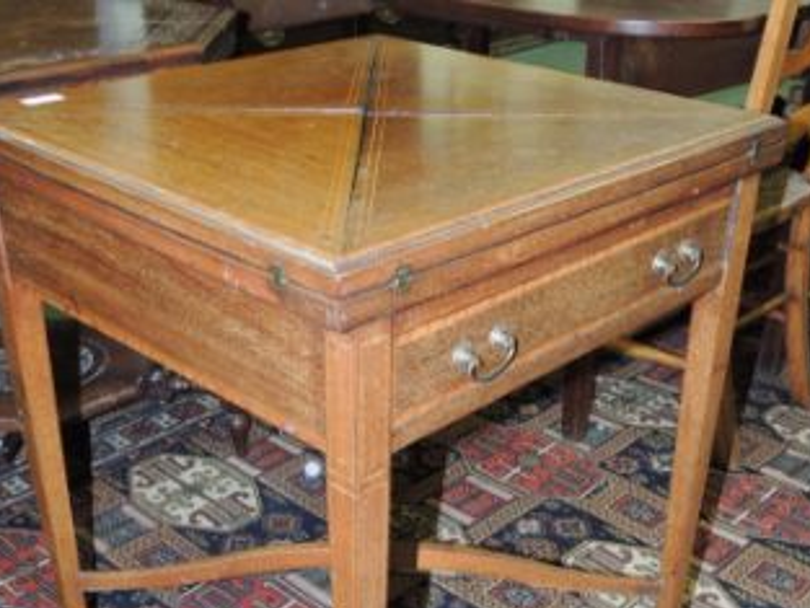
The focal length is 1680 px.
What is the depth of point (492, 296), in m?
1.487
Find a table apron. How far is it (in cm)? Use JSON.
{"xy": [169, 311], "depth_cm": 158.0}
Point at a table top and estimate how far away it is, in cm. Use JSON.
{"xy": [363, 146], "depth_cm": 159.6}
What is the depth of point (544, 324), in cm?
156.2
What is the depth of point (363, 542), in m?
1.488
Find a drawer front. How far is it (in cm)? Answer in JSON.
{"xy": [552, 316], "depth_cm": 156.5}
